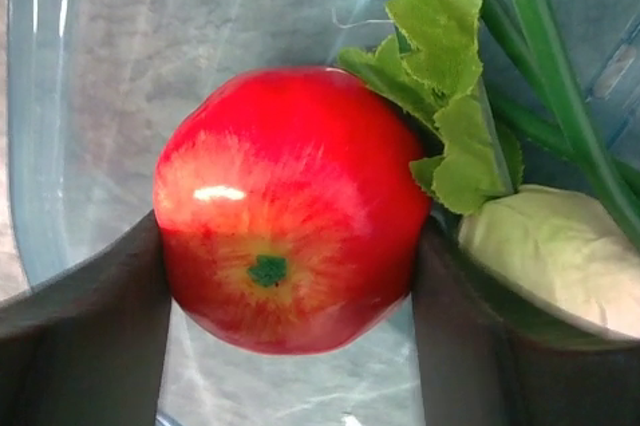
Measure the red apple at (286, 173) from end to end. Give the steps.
True size ≈ 6.9 cm
Endpoints: (272, 70), (312, 352)
Apparent size = √((312 − 272)² + (352 − 70)²) = 285 px
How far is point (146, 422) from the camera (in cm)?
11.3
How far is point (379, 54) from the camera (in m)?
0.13
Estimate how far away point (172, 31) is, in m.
0.20
